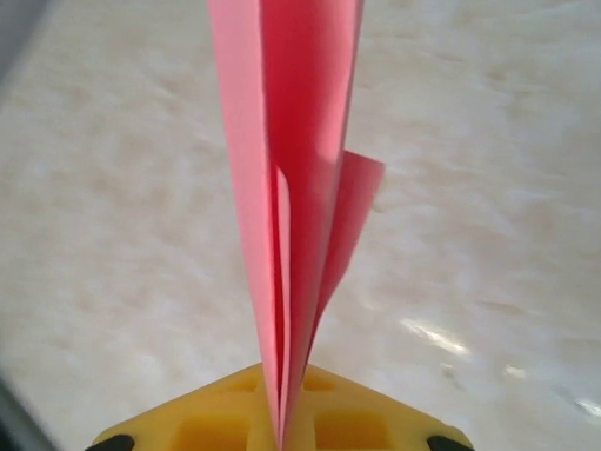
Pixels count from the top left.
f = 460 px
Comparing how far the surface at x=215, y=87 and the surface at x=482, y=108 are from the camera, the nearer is the surface at x=482, y=108.
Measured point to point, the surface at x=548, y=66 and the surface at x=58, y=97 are 47 centimetres apart.
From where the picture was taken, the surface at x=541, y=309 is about 25 centimetres away.
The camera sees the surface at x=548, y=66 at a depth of 28 centimetres.
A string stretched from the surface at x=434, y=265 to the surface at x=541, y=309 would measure 6 centimetres.
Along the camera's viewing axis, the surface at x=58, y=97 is 49 centimetres out.
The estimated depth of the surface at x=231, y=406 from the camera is 7 centimetres.
